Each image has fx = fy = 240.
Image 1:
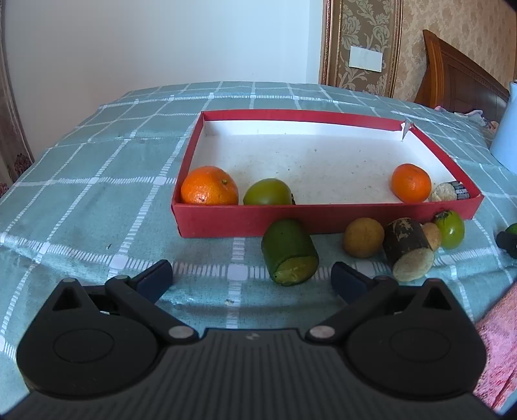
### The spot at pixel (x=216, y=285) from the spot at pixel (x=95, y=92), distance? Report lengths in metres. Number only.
0.876

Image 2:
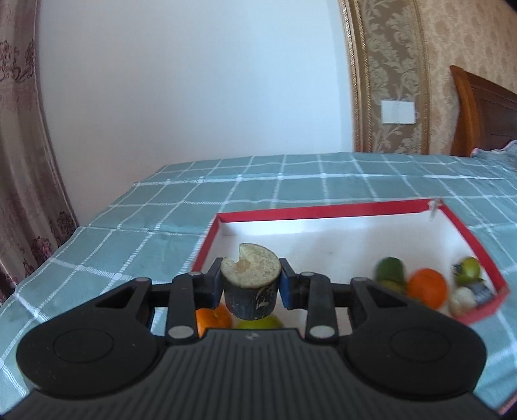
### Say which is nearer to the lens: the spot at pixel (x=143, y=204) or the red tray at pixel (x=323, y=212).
red tray at pixel (x=323, y=212)

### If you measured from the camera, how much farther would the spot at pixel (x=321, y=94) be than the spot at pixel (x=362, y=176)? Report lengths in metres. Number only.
0.333

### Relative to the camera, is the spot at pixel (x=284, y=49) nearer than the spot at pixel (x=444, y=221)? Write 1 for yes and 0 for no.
0

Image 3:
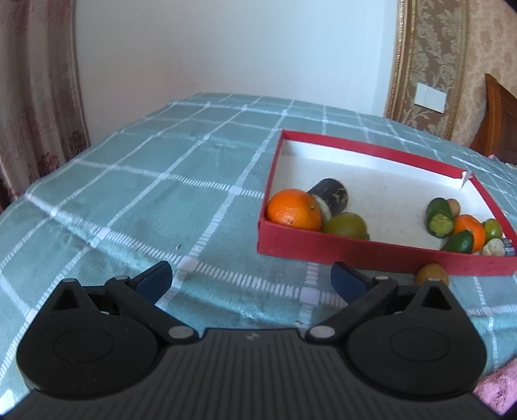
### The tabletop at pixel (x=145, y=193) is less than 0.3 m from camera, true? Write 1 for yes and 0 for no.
1

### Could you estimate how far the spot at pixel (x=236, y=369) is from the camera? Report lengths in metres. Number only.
0.047

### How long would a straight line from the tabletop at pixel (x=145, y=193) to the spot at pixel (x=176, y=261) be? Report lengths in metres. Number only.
0.102

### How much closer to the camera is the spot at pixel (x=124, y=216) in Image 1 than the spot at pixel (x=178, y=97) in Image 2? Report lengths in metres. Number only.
0.566

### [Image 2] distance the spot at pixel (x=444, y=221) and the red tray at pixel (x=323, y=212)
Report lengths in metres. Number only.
0.177

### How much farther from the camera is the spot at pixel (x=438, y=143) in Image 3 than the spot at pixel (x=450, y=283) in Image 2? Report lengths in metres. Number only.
0.290

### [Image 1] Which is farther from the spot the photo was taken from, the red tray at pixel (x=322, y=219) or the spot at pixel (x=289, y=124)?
spot at pixel (x=289, y=124)

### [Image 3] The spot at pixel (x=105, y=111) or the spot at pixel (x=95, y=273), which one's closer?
spot at pixel (x=95, y=273)

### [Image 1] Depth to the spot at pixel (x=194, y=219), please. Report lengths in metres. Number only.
0.159

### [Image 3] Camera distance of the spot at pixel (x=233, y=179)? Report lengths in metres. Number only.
0.267

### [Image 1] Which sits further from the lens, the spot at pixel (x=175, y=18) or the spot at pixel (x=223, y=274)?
spot at pixel (x=175, y=18)

